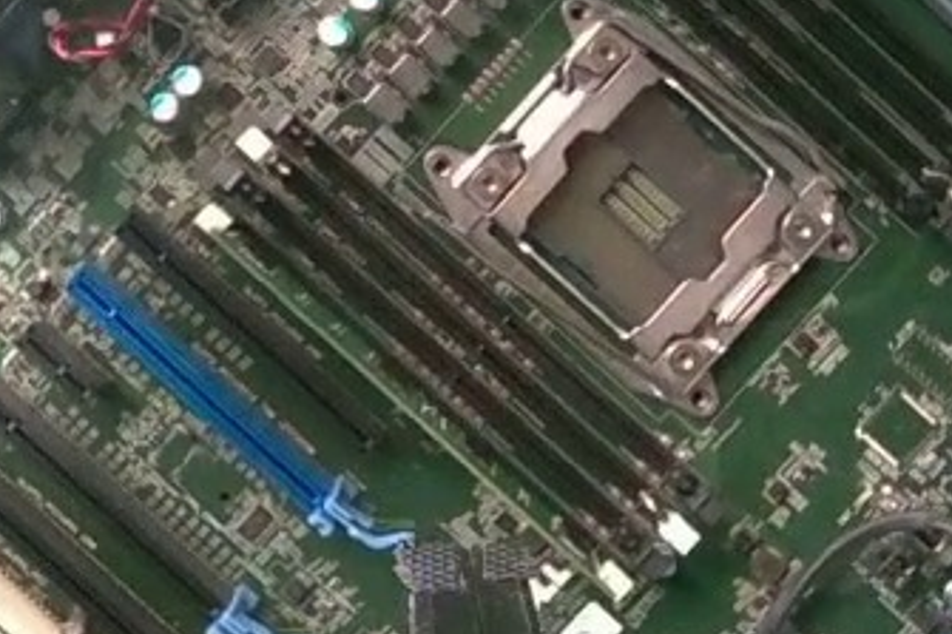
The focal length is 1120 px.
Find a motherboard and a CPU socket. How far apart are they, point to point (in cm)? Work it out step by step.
Motherboard: pixel (524, 194), depth ≈ 29.6 cm
CPU socket: pixel (637, 194), depth ≈ 30.3 cm
Offset in the image plane ≈ 3.1 cm
Depth offset = 30.3 − 29.6 = 0.7 cm
Total distance = √(offset in the image plane² + depth offset²) = √(3.1² + 0.7²) = 3.2 cm
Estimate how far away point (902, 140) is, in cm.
29.7
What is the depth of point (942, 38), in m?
0.30
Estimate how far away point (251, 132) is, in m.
0.29
